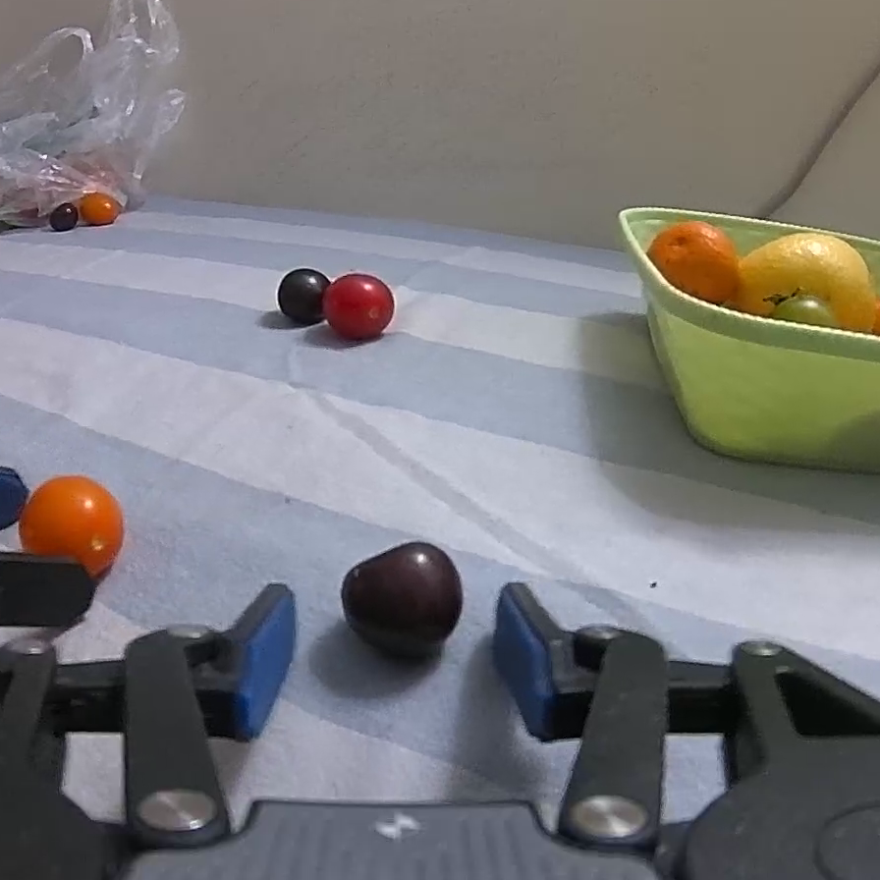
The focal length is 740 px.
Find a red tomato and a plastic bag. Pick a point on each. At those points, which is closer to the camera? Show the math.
Red tomato: pixel (357, 303), depth ~ 30.1 cm
Plastic bag: pixel (79, 118), depth ~ 54.6 cm
Comparison: 30.1 < 54.6
Closer: red tomato
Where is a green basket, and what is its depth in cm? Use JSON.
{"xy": [761, 388], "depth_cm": 20.0}
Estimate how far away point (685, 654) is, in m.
0.154
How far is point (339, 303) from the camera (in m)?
0.304
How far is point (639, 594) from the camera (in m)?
0.172
